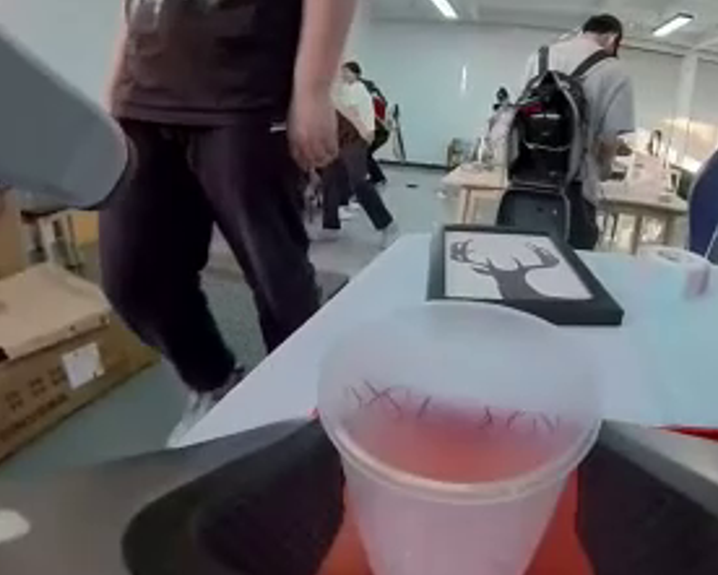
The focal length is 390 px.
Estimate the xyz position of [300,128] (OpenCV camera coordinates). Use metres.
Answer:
(-0.097, -0.239, 0.587)

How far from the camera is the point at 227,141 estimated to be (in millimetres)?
628

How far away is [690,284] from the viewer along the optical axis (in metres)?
0.278

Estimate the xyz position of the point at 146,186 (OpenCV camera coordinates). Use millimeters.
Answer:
(-376, -165, 670)

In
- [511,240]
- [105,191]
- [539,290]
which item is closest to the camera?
[105,191]

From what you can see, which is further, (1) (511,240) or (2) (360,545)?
(1) (511,240)

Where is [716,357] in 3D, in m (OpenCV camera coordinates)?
(0.237, 0.058, 0.197)

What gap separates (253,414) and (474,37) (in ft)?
17.922

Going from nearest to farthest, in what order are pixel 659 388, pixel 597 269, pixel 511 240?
1. pixel 659 388
2. pixel 597 269
3. pixel 511 240

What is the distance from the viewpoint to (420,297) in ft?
1.018

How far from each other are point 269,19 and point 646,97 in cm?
532.0

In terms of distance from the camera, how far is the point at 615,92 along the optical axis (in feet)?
3.671

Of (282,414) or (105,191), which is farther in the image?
(282,414)

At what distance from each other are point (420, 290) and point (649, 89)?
5525mm

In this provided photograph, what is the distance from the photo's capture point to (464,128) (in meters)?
4.729

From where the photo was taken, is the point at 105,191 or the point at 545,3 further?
the point at 545,3

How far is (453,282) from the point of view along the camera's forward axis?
1.018ft

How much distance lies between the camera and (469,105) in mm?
4611

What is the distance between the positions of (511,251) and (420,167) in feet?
16.456

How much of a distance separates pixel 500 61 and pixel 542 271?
515.4cm

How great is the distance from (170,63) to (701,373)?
0.785 metres

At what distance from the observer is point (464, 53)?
4427 mm

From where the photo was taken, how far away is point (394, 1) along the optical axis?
4461 mm
